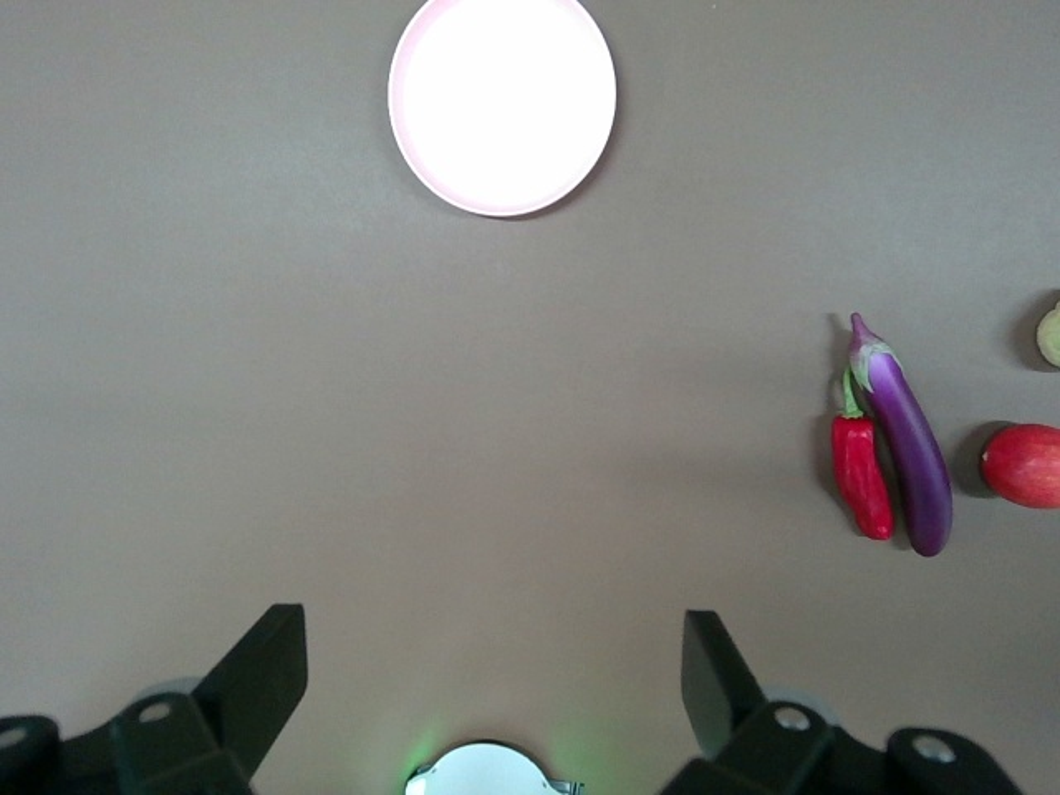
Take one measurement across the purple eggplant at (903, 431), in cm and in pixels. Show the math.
True size ≈ 22.3 cm
Edge pixels: (868, 328), (943, 548)
Size in the image = √((943 − 868)² + (548 − 328)²) = 232 px
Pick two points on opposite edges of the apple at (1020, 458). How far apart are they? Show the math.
True size ≈ 7.1 cm
Edge pixels: (1020, 424), (1020, 504)
Size in the image = 504 − 424 = 80 px
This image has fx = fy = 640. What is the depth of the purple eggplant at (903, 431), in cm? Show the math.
Depth = focal length × true size ÷ size in the image = 640 × 22.3 ÷ 232 = 61.5 cm
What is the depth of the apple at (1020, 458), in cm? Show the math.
Depth = focal length × true size ÷ size in the image = 640 × 7.1 ÷ 80 = 56.8 cm
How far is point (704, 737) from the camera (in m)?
0.131
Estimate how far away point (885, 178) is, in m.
0.569
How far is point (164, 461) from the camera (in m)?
0.672
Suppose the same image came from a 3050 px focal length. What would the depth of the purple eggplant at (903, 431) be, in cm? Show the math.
Depth = focal length × true size ÷ size in the image = 3050 × 22.3 ÷ 232 = 293.2 cm
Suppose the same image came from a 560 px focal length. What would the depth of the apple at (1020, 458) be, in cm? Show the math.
Depth = focal length × true size ÷ size in the image = 560 × 7.1 ÷ 80 = 49.7 cm
